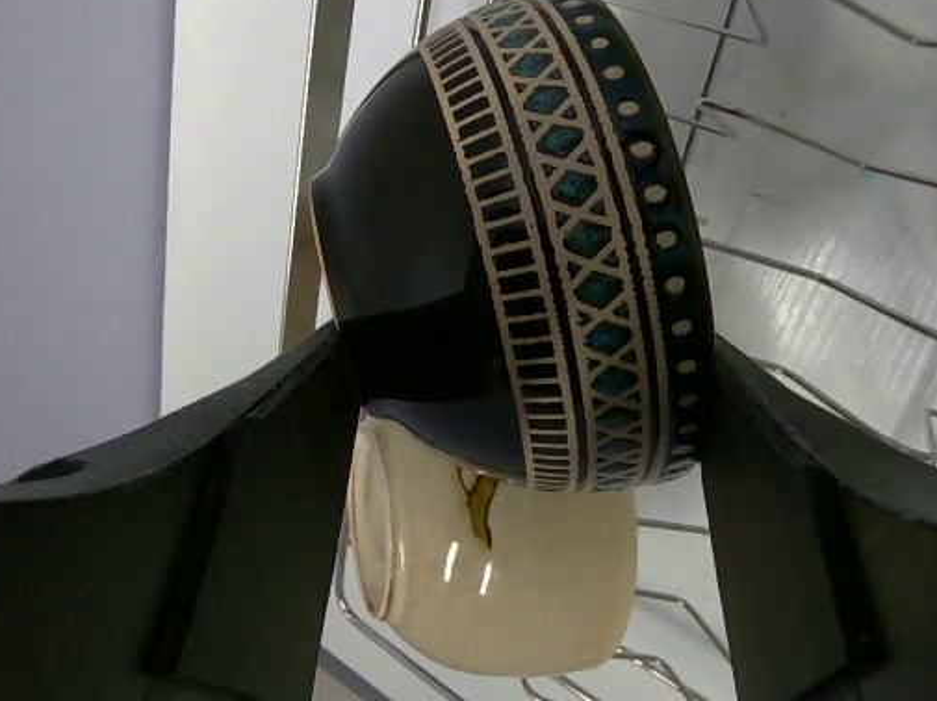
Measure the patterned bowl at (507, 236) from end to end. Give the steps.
Real span ≈ 8.6 cm
Endpoints: (453, 23), (570, 491)
Span in the image = sqrt((570 - 453)^2 + (491 - 23)^2) = 482 px
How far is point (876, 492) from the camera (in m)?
0.070
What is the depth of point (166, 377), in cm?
45.3
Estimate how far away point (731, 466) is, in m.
0.112
